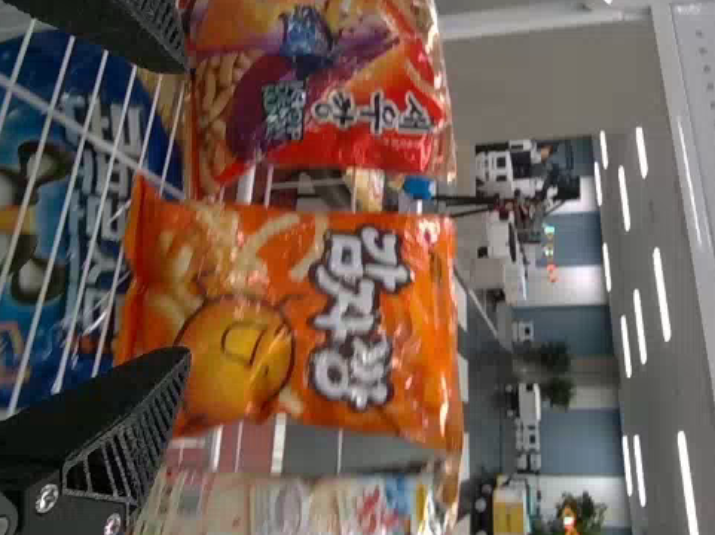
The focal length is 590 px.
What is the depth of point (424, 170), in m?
0.448
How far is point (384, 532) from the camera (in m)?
0.322
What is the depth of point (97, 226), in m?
0.399
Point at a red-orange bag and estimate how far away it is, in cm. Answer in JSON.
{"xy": [321, 78], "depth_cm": 40.8}
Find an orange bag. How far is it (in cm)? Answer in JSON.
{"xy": [306, 323], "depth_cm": 34.9}
